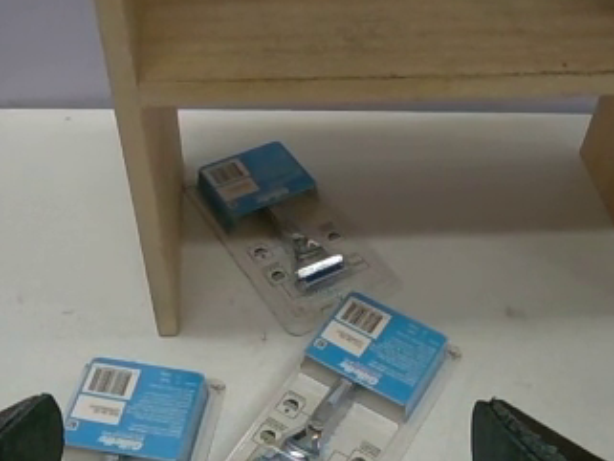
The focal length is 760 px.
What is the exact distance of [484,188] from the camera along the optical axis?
0.683 meters

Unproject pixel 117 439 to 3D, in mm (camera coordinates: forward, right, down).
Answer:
(464, -121, 132)

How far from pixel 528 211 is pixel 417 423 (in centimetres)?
24.6

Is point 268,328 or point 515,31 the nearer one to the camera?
point 515,31

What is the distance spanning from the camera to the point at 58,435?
14.4 cm

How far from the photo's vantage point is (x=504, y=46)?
440 millimetres

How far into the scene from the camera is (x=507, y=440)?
4.85 inches

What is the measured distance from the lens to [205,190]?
2.135 feet

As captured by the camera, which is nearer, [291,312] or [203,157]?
[291,312]

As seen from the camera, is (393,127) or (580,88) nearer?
(580,88)

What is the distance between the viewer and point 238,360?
1.766 ft

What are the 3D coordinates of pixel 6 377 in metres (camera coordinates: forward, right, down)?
(0.522, -0.214, 0.104)

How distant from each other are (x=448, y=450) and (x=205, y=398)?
168 mm

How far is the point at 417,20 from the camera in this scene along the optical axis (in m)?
0.459

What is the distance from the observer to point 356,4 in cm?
47.0

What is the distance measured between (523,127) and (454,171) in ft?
0.332

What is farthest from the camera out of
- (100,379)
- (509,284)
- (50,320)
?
(509,284)

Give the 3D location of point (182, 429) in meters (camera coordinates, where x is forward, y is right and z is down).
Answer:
(0.471, -0.080, 0.128)

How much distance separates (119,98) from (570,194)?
431 millimetres

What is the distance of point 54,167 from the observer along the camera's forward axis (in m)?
0.687

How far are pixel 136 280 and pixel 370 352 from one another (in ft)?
0.649

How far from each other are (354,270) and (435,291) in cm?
6.6

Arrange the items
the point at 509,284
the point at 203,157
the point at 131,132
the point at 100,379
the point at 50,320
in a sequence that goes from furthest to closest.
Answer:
the point at 203,157 > the point at 509,284 > the point at 50,320 > the point at 100,379 > the point at 131,132
